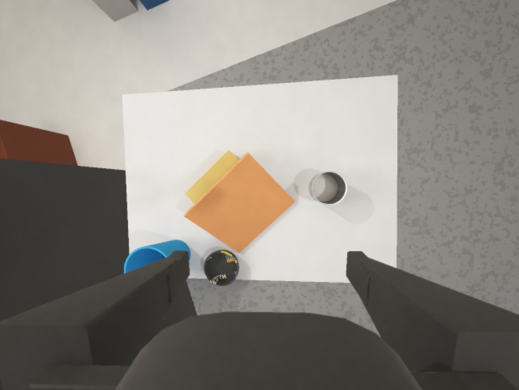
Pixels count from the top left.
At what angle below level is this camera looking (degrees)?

83°

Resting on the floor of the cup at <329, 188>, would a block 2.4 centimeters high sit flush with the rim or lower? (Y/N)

Y

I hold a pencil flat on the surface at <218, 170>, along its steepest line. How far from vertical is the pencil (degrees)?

90°

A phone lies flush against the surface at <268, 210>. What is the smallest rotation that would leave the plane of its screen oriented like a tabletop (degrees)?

33°

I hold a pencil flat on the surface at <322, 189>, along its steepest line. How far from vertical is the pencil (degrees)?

90°

